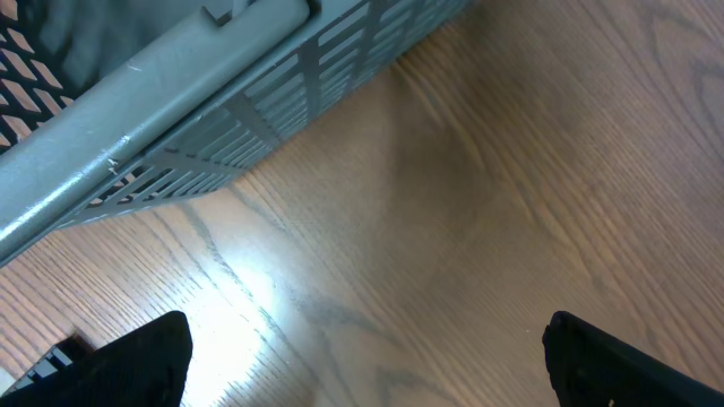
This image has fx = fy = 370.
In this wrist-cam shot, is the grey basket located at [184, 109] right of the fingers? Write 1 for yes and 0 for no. 0
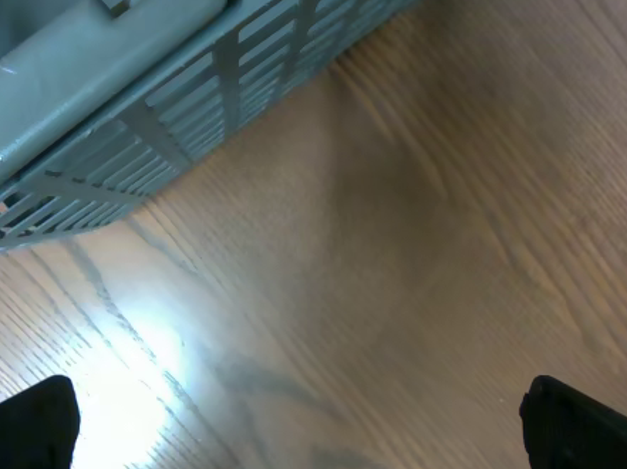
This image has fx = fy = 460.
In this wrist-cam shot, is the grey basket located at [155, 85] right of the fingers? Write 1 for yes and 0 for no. 0
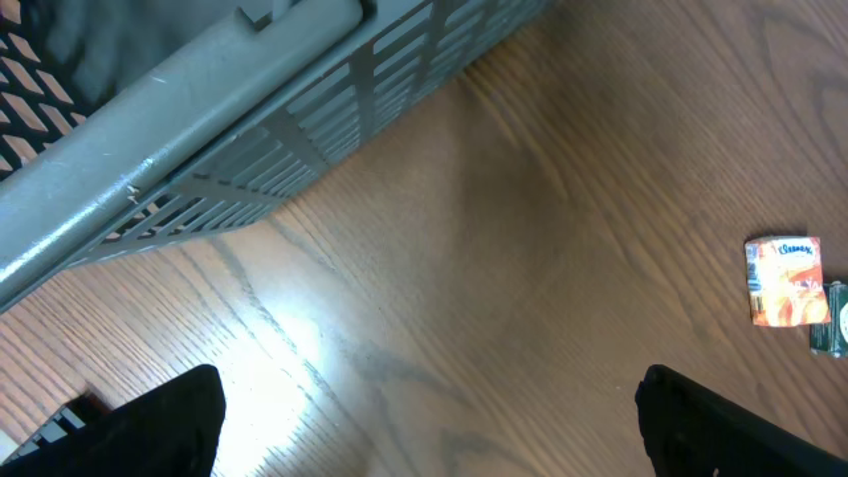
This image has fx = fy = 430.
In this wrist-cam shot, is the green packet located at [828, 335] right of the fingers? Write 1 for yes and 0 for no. 1
